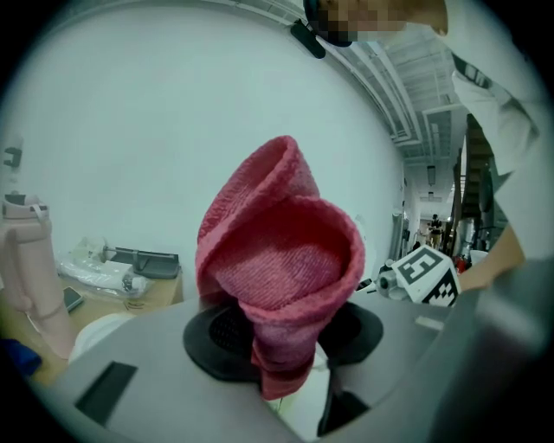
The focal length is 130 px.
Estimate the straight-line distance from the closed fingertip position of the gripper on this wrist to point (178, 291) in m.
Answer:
0.496

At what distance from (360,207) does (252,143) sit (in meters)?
1.070

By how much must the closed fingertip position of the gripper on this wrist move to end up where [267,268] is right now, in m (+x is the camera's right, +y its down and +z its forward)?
(-0.013, -0.031, -0.050)

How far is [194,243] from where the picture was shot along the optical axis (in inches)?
19.77

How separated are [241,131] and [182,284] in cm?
75.2

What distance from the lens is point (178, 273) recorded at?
0.419m

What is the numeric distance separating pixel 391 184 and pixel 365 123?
103.7 cm

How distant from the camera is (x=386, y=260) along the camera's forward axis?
5.480ft

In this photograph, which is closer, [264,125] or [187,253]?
[187,253]

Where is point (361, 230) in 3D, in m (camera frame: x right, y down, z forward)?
(0.729, 0.083, 1.016)

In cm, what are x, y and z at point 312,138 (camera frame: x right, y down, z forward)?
(23.6, -55.2, 76.3)

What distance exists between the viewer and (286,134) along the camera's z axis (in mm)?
672

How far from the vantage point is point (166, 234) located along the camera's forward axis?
17.45 inches

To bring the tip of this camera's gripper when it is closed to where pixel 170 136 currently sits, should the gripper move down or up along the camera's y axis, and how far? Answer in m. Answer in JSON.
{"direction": "up", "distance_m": 0.416}

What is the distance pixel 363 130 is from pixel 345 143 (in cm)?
48.4

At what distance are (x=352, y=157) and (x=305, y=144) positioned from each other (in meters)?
0.551

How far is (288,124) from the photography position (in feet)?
2.198

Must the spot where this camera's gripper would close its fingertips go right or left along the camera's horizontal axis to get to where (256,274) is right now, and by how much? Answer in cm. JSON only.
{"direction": "left", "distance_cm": 1.8}

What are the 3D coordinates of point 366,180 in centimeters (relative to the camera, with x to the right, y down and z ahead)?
(89.9, -41.1, 113.3)

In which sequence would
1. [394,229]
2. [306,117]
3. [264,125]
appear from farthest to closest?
1. [394,229]
2. [306,117]
3. [264,125]

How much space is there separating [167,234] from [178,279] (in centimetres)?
18.8

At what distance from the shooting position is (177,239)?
46.7 cm

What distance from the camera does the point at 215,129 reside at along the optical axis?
49.4 cm

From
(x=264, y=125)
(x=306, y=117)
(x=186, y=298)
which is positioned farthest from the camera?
(x=306, y=117)

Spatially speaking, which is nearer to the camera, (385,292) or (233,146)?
(385,292)

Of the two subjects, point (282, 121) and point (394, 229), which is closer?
point (282, 121)

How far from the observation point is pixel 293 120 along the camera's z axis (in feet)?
2.237
